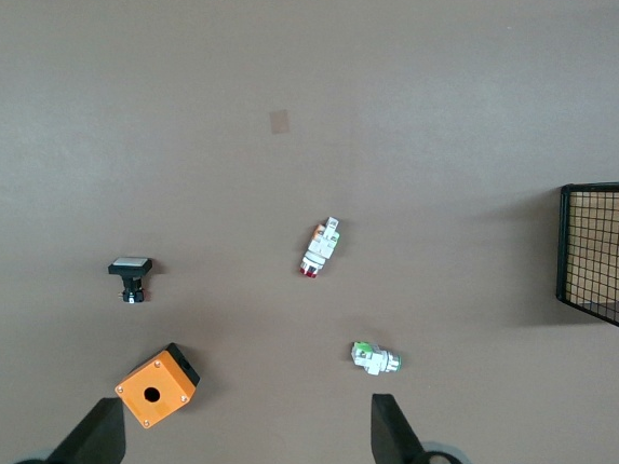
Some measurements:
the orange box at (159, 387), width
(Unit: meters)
0.095
